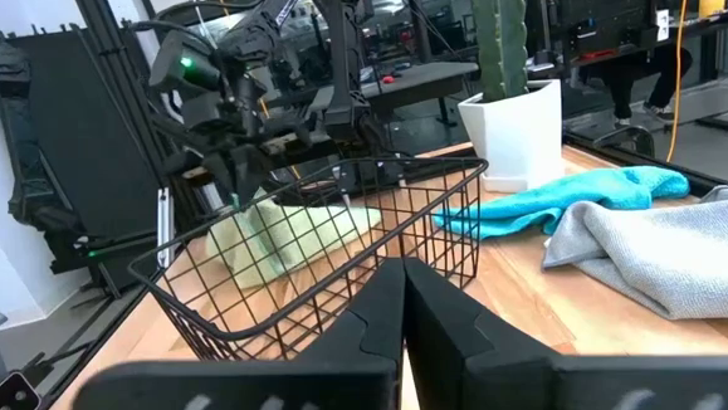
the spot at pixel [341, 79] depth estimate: 27.4 inches
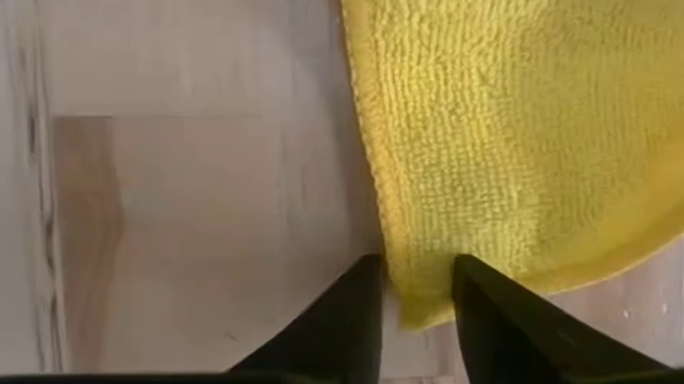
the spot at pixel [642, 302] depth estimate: 4.3 inches
